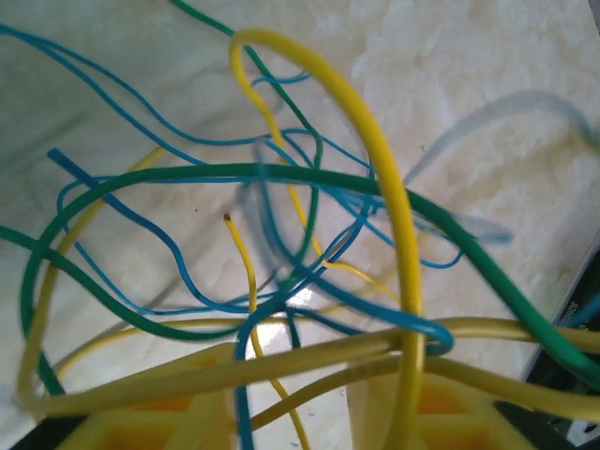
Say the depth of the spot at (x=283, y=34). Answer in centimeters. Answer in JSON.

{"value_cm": 19}

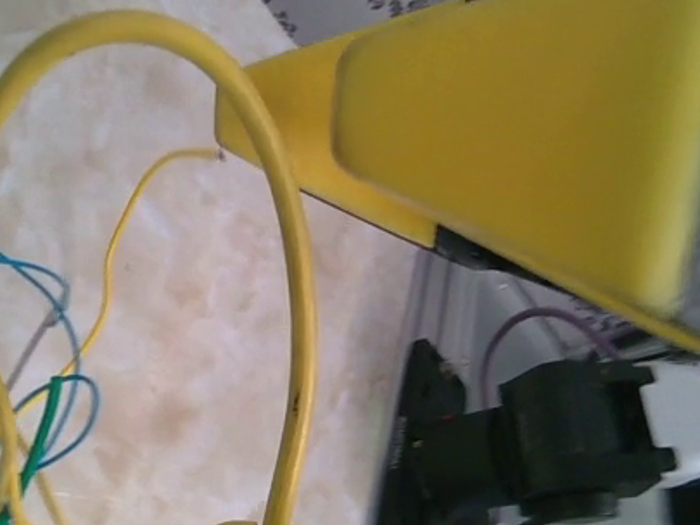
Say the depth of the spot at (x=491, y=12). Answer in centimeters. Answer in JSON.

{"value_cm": 7}

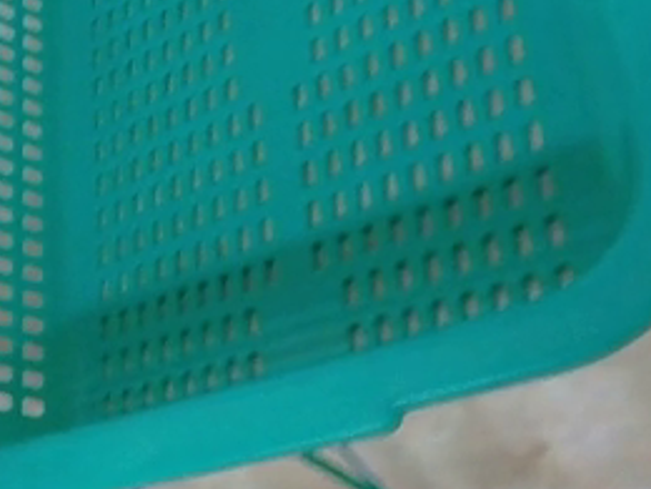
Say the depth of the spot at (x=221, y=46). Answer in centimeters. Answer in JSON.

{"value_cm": 37}

